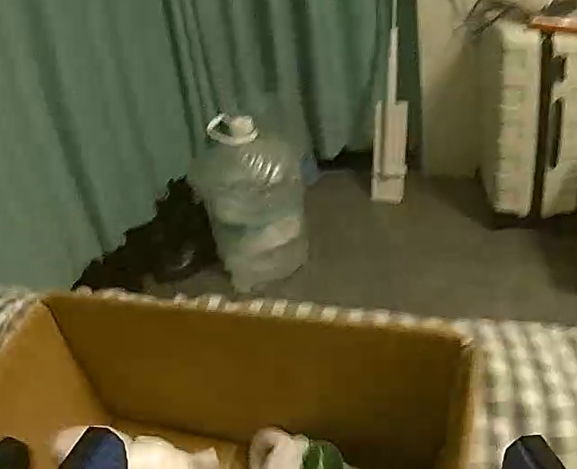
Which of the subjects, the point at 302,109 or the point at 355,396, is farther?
the point at 302,109

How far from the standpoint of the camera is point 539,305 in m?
1.32

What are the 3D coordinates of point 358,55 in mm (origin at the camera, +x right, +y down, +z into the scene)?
(241, -639, 1890)

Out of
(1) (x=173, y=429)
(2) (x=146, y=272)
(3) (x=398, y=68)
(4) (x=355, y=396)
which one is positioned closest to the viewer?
(4) (x=355, y=396)

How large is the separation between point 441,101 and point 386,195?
0.38 m

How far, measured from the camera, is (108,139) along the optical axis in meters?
1.62

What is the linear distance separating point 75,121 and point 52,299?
134.1 cm

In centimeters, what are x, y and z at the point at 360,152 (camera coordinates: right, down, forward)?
(27.1, -31.5, 209.2)

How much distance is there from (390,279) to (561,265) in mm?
499

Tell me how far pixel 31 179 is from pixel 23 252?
0.19 m

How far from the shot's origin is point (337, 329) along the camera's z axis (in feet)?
0.72

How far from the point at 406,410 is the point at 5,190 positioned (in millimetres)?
1246

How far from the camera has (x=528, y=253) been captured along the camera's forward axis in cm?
150.7

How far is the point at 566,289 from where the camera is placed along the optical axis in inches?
53.24

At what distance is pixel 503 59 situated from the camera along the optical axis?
1.32 m

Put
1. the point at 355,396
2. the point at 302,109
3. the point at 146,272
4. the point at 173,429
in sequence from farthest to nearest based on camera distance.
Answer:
the point at 302,109 → the point at 146,272 → the point at 173,429 → the point at 355,396

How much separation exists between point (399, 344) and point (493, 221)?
5.174ft

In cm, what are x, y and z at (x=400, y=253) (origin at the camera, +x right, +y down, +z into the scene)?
(32.6, 5.4, 159.4)

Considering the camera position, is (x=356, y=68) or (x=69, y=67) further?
(x=356, y=68)

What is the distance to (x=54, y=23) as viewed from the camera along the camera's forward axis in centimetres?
132.9

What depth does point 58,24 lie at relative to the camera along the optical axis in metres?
1.35

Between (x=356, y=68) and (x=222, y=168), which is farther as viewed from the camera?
(x=356, y=68)

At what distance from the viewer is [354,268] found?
1.57m
